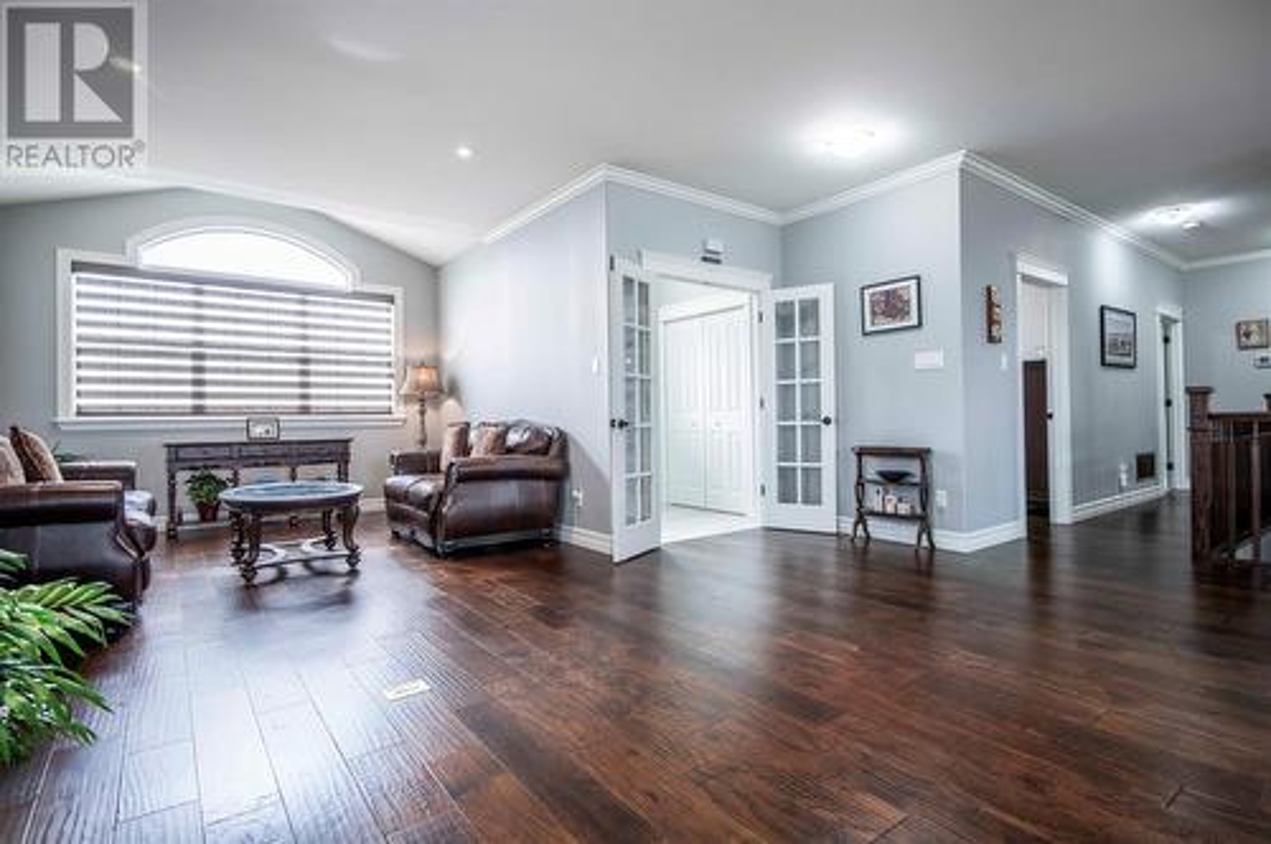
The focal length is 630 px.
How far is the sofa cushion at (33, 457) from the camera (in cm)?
322.7
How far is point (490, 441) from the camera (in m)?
5.02
